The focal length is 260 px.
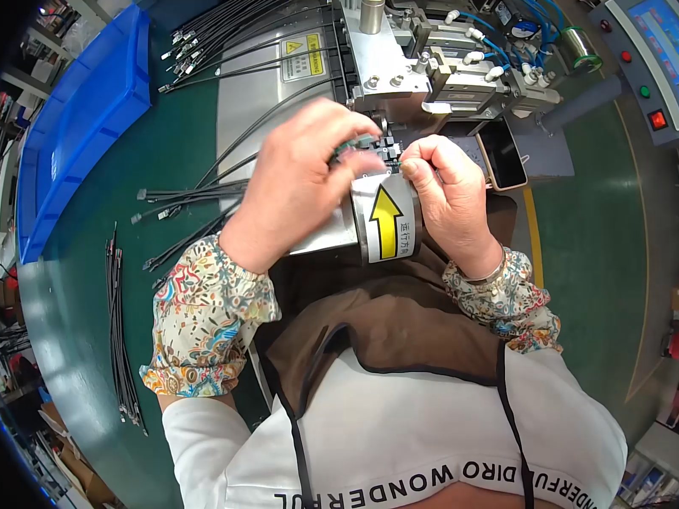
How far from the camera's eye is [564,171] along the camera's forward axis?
1.238 ft

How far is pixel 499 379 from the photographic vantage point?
0.163 m

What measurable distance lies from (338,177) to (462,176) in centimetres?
9.4

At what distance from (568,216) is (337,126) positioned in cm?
153.5

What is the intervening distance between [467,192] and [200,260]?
20.8 centimetres

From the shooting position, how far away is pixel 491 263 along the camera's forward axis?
0.214m

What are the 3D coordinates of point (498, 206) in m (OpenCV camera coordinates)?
(0.364, -0.109, 0.514)

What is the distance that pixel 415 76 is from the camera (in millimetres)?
209

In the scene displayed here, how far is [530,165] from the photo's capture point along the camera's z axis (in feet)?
1.252

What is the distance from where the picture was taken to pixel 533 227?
1073mm

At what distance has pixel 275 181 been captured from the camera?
159 mm

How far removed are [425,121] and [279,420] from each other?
316mm

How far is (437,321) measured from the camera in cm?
24.7

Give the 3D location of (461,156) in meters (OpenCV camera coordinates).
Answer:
(0.093, -0.076, 0.176)

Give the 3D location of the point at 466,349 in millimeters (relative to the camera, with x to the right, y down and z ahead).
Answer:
(110, 85, 199)

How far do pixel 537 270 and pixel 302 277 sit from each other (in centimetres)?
125.1

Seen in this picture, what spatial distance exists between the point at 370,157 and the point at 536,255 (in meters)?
1.350

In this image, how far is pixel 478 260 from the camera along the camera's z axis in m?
0.211
